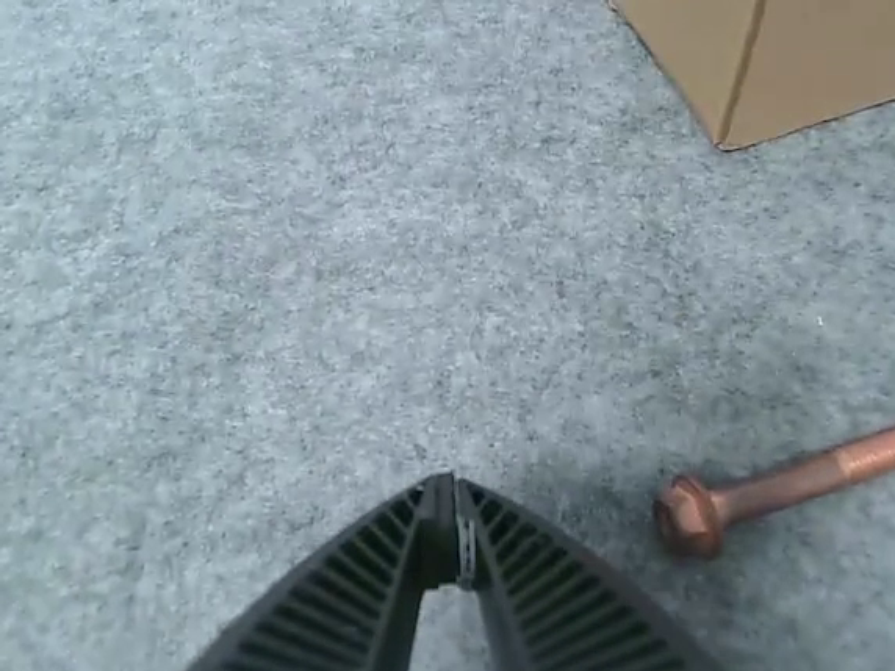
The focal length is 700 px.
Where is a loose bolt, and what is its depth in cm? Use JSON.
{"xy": [790, 487], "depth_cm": 17.0}
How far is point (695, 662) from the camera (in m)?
0.083
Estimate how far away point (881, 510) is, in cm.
17.6
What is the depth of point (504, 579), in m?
0.103
